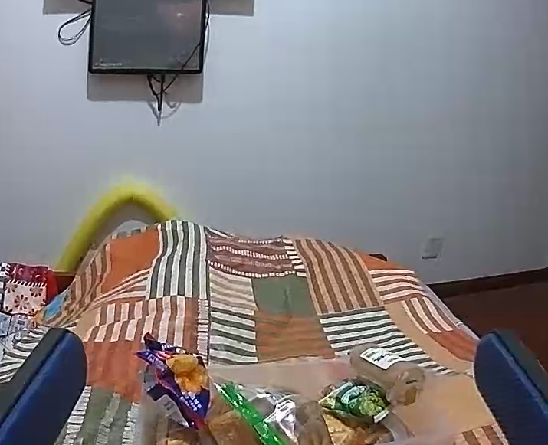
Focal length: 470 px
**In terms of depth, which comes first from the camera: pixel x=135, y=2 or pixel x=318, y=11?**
pixel x=135, y=2

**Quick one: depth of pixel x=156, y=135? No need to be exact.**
1.6 m

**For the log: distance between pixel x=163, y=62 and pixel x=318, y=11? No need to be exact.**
0.6 m

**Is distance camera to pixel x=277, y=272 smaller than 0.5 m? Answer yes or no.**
no

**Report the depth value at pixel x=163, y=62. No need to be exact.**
1.5 m

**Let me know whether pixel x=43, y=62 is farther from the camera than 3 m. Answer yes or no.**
no

